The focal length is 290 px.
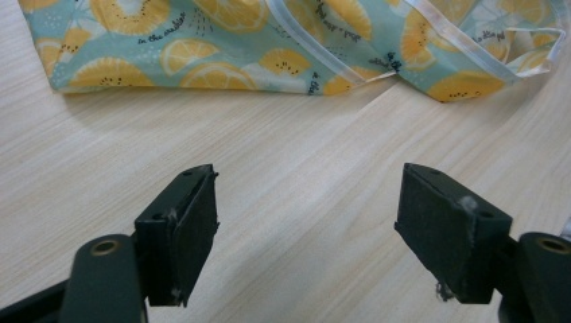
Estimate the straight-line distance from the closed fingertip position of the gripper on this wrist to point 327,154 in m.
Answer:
0.051

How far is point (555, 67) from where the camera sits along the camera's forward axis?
0.202m

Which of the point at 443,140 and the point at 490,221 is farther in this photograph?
the point at 443,140

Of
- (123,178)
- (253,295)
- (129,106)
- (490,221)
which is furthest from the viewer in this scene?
(129,106)

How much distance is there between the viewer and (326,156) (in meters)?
0.160

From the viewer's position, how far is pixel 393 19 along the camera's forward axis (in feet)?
0.562

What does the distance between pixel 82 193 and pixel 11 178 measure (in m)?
0.039

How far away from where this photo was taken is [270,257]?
0.132 metres

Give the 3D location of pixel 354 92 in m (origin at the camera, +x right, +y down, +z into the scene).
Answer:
(0.044, -0.044, 0.185)

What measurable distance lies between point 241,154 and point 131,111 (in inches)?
2.90

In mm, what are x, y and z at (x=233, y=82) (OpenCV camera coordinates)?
(-31, -47, 173)

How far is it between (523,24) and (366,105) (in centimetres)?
12.0

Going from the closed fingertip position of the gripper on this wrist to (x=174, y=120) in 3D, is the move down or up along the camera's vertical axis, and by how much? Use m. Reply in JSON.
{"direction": "up", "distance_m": 0.032}

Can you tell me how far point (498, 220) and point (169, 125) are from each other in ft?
0.517

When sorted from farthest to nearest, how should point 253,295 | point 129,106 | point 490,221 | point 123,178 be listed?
point 129,106 → point 123,178 → point 253,295 → point 490,221

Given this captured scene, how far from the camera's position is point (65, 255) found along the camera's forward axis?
0.424 feet

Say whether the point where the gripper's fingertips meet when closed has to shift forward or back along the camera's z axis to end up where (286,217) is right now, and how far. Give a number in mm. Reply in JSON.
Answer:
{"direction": "forward", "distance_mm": 28}

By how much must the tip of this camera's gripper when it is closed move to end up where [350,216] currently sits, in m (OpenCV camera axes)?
(0.022, 0.019, 0.029)

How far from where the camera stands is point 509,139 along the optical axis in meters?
0.170

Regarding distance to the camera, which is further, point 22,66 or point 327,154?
point 22,66

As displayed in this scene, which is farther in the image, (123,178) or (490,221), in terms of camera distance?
(123,178)

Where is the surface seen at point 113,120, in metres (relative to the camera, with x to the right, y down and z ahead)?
(-0.100, -0.024, 0.169)

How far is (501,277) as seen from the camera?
65 mm

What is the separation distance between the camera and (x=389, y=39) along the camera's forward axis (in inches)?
6.92

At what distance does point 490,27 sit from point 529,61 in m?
0.042

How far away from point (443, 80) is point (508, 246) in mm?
134

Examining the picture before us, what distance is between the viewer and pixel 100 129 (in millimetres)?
165
